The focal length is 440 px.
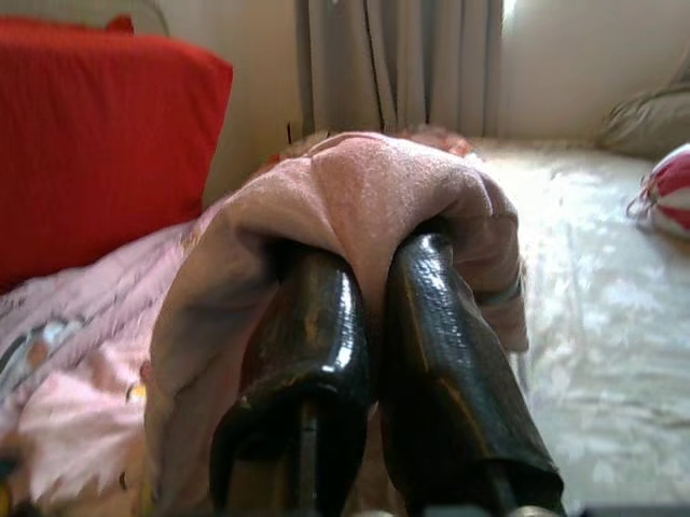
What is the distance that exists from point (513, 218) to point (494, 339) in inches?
2.45

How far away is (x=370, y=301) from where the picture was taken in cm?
6.9

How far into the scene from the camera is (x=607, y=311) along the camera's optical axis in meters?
0.711

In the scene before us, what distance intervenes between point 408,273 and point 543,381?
60.9 cm

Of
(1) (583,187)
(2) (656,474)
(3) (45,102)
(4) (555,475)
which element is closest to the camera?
(4) (555,475)

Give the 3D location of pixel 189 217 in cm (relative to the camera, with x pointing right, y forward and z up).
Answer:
(-34.5, 99.5, 9.2)

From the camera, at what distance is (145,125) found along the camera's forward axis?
0.774m

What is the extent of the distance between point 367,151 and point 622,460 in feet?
1.866

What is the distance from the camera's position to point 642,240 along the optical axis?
903 mm

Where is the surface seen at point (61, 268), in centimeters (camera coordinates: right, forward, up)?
(-48.0, 74.9, -2.0)

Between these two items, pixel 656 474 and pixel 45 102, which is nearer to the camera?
pixel 656 474

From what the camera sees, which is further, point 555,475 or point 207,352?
point 207,352

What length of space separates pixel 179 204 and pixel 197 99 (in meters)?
0.226

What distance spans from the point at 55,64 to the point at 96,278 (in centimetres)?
32.9

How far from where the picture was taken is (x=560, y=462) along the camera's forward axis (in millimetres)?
483

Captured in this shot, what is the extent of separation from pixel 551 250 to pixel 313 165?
2.995 ft

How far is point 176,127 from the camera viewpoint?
0.840 metres

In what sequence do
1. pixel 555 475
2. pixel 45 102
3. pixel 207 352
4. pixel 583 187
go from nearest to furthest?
pixel 555 475 < pixel 207 352 < pixel 45 102 < pixel 583 187

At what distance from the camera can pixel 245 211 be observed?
0.268 ft

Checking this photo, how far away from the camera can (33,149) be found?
59.4cm

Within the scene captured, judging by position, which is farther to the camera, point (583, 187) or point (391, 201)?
point (583, 187)

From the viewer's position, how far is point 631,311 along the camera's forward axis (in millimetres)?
709

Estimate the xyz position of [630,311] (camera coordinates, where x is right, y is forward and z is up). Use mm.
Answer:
(486, 709, -91)
